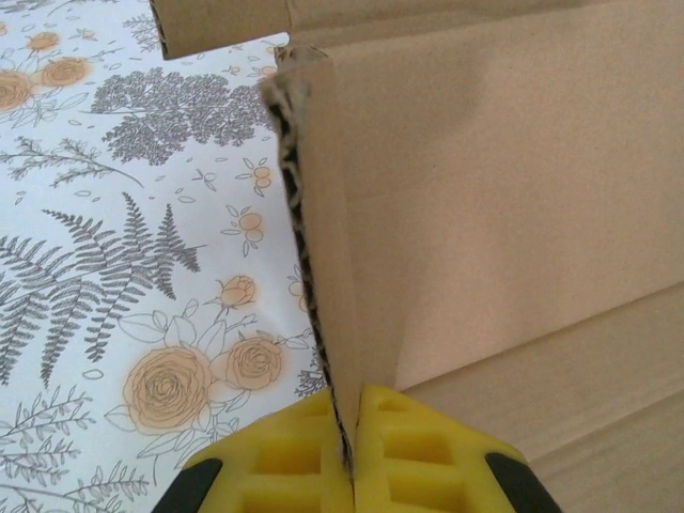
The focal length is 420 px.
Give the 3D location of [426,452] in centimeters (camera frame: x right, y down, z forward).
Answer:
(1.4, 3.4, 7.1)

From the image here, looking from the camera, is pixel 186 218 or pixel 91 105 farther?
pixel 91 105

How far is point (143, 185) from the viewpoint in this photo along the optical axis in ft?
0.819

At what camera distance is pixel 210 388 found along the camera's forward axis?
19.9 cm

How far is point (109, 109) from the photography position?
0.276 meters

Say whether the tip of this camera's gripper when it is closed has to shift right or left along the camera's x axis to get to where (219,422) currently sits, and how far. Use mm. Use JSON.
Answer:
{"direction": "left", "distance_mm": 60}

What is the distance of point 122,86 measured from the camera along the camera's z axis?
28.7 centimetres

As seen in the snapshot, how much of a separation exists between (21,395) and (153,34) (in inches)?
10.44

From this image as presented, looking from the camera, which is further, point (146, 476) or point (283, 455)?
point (146, 476)

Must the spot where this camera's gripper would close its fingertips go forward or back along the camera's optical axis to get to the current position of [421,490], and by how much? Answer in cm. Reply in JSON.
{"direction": "back", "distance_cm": 3.6}

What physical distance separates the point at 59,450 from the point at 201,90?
23.2 cm

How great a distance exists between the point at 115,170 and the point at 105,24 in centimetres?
14.8

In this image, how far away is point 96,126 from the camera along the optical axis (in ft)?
0.879

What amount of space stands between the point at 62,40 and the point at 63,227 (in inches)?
6.59

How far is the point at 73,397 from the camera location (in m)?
0.191

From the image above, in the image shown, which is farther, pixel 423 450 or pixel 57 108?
pixel 57 108

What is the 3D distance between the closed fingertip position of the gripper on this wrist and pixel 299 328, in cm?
12.6

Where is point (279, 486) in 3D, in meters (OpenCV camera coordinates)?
(-0.009, 0.032, 0.058)

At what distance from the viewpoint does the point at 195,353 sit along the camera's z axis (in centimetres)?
20.6

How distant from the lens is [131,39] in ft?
1.020

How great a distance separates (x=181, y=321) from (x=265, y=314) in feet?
0.140

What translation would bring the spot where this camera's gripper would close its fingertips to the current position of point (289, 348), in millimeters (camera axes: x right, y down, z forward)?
(-30, 12, 117)

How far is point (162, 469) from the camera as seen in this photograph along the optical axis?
0.180 meters

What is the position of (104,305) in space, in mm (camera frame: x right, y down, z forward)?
(-124, 25, 213)

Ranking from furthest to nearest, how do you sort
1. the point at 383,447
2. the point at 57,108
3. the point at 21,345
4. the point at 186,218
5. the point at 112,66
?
the point at 112,66 > the point at 57,108 > the point at 186,218 > the point at 21,345 > the point at 383,447

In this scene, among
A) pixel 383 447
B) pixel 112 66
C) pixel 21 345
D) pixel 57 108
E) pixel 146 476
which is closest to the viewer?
pixel 383 447

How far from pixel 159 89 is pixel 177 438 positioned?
231mm
